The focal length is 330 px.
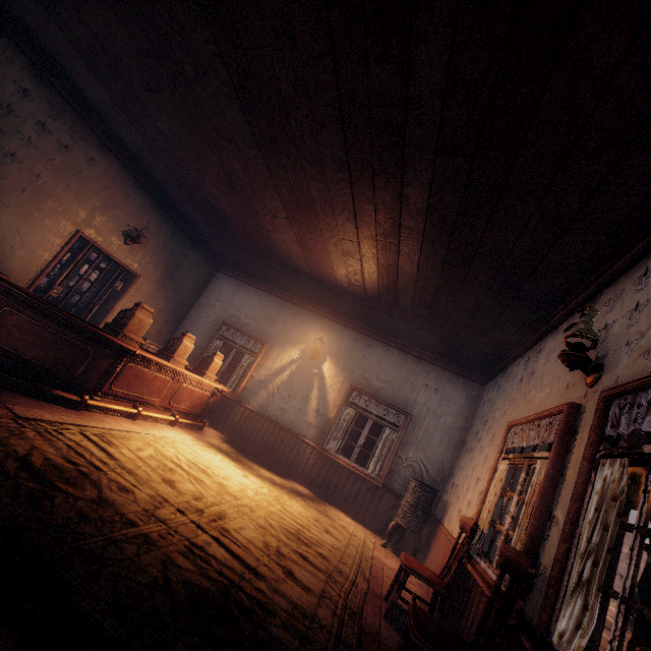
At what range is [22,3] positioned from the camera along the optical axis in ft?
13.1

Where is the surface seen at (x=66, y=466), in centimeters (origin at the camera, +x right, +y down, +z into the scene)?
(-213, 116, 268)

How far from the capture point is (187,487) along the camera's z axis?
359cm

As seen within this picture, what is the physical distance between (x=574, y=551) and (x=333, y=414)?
5.91 metres

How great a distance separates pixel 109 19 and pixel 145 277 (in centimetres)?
509

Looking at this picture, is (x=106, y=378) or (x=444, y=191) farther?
(x=106, y=378)

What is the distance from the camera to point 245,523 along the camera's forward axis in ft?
11.5

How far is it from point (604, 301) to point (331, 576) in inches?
152

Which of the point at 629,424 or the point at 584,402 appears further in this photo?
the point at 584,402

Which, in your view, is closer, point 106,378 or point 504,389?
point 106,378

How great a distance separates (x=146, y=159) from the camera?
19.9ft

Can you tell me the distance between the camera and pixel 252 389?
8.22 metres

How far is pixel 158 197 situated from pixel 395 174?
231 inches

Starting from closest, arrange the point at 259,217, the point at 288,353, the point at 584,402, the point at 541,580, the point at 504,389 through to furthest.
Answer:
the point at 541,580 → the point at 584,402 → the point at 504,389 → the point at 259,217 → the point at 288,353

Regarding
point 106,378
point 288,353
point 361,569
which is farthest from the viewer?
point 288,353

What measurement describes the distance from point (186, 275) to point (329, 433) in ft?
18.4

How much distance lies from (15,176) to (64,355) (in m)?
3.26

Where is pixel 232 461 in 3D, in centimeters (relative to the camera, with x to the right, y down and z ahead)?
(-165, 241, 579)

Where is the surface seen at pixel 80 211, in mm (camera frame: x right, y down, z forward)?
(-4506, -2108, 5996)

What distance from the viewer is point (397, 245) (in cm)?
459

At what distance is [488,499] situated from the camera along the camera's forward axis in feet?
12.1

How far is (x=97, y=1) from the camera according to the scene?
3.42 metres

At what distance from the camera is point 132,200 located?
6.76 metres
